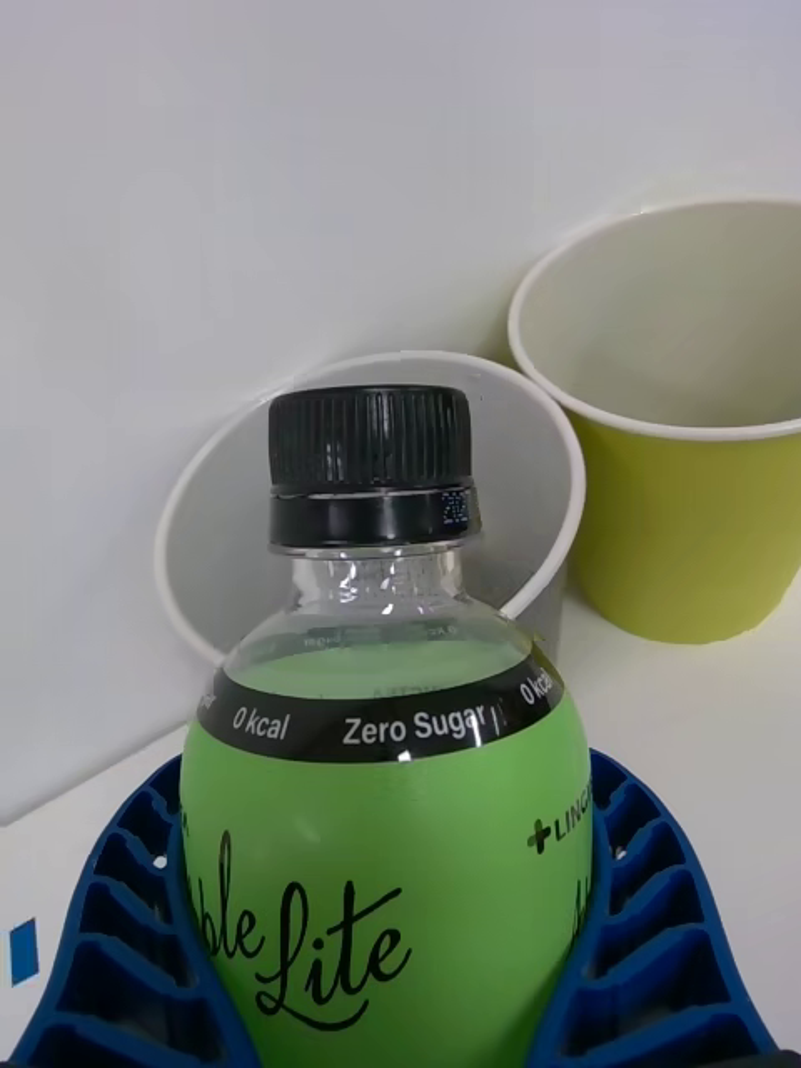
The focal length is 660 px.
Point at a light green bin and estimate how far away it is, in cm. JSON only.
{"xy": [685, 484], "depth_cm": 31.3}
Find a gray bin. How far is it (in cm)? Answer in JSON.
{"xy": [516, 449], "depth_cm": 35.7}
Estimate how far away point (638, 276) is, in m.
0.43
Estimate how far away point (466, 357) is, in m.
0.36
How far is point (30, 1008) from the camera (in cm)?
41.8
